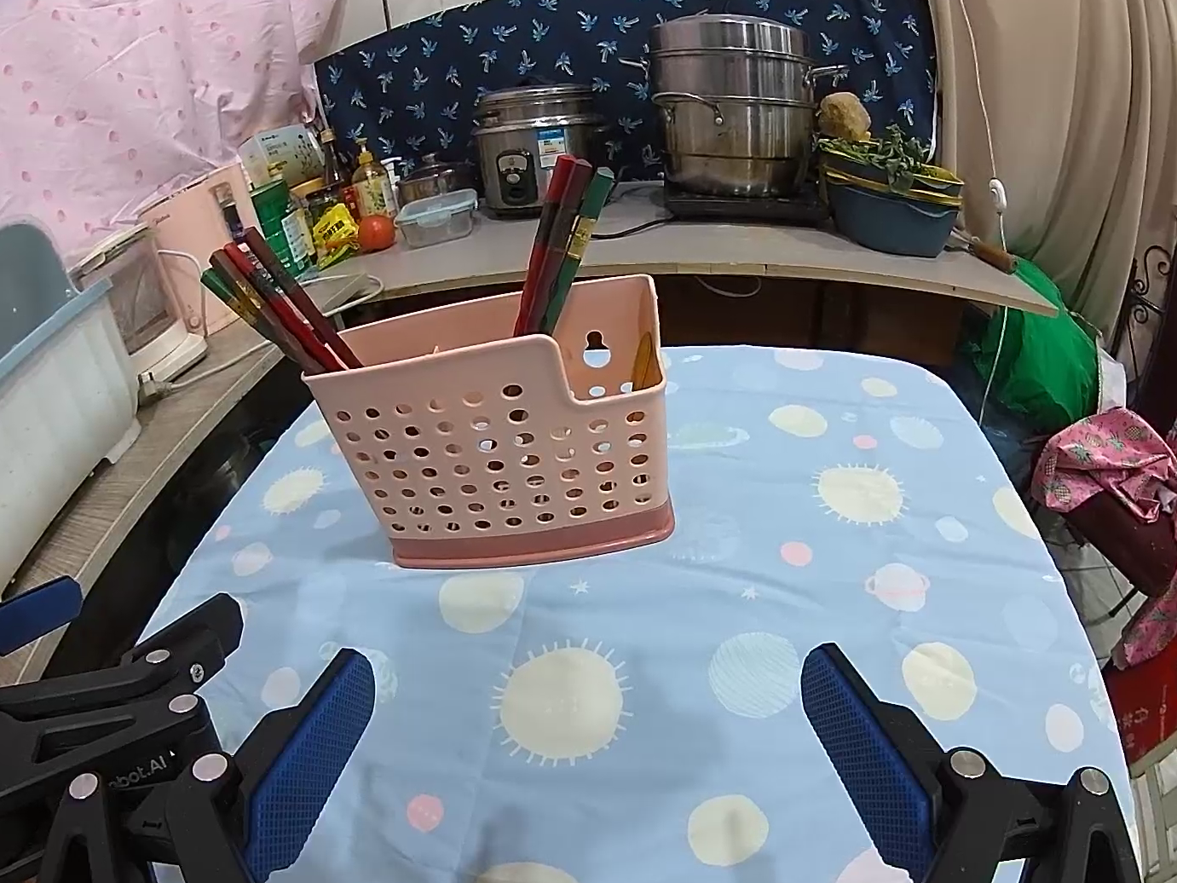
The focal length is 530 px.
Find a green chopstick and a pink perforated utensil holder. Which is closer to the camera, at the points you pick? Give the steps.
Green chopstick: at (601, 186), depth ≈ 17.7 cm
Pink perforated utensil holder: at (487, 447), depth ≈ 26.9 cm
Depths: 17.7 < 26.9
Closer to the camera: green chopstick
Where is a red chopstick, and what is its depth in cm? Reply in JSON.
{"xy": [279, 305], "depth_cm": 21.6}
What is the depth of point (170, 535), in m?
0.596
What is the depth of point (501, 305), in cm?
27.6
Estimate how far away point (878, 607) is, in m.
0.260
